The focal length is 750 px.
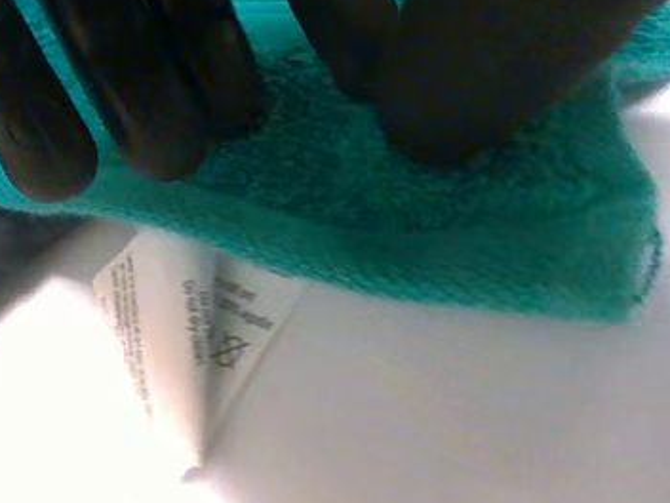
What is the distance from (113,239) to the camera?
0.16 meters

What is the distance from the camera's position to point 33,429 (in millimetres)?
143

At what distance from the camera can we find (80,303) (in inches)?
6.14

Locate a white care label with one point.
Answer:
(189, 334)

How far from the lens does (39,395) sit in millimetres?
146
